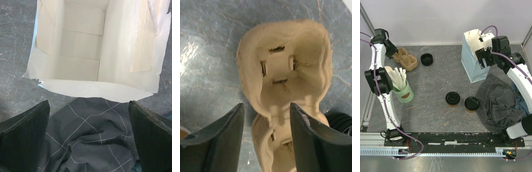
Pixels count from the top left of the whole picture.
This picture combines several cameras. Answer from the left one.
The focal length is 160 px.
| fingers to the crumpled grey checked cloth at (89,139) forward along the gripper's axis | 5 centimetres |
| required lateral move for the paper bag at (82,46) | left |
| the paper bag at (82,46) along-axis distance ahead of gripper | 25 centimetres |
